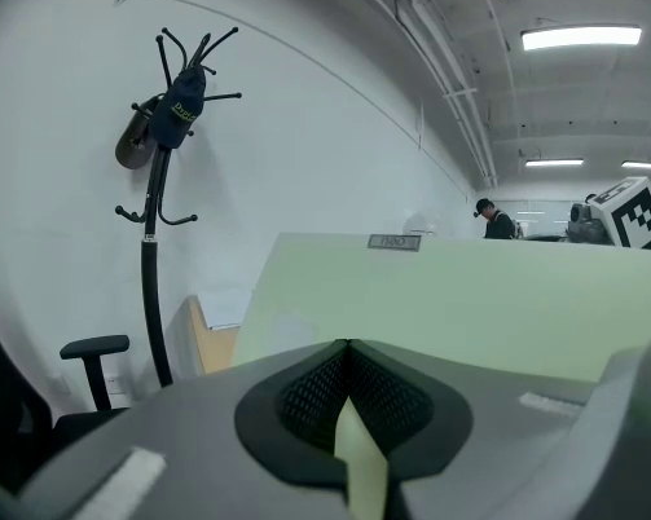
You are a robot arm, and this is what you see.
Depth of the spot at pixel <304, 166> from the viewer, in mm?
950 millimeters

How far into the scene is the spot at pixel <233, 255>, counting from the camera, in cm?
79.7 centimeters

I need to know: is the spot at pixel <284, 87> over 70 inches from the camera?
no

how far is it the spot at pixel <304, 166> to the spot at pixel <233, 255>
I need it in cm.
56.5 centimeters

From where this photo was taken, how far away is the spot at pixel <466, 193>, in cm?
314.5 centimeters

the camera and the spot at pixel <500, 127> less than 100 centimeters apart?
no

